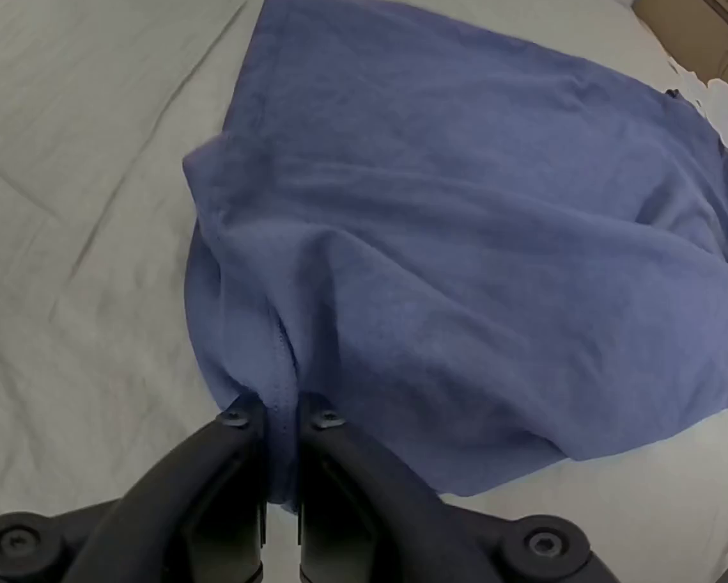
> Let me know the depth of point (41, 82).
1) 3.5 centimeters
2) 13.9 centimeters
3) 27.6 centimeters
4) 7.0 centimeters
2)
> Which one is closer to the lens, point (375, 11) or point (273, 148), in this image?
1) point (375, 11)
2) point (273, 148)
2)
> Quick sanity check: point (319, 240) more than 30 centimeters out from the camera?
1) Yes
2) No
2)
> In this picture, how far from the camera is point (126, 332)?
1) 6.2 centimeters
2) 11.8 centimeters
3) 22.3 centimeters
2)
